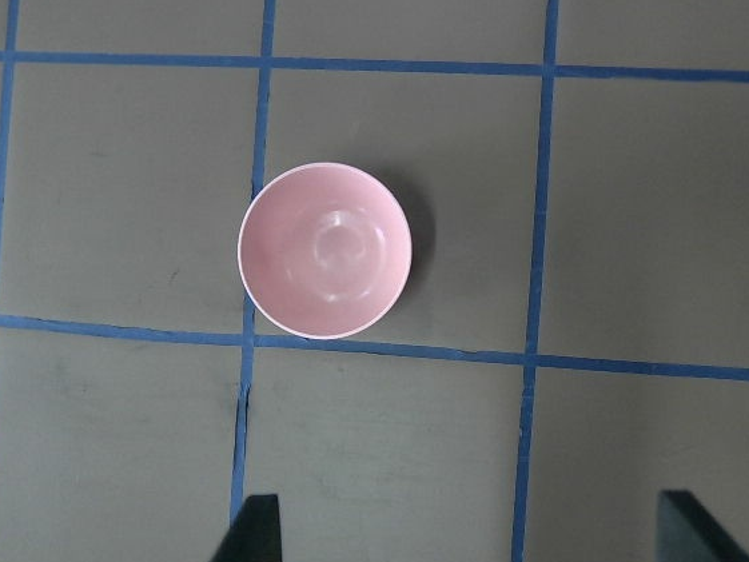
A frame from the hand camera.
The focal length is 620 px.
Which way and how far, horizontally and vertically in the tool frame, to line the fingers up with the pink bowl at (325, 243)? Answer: 9.0 cm left / 5.4 cm up
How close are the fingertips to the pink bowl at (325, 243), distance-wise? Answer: 38.3 cm
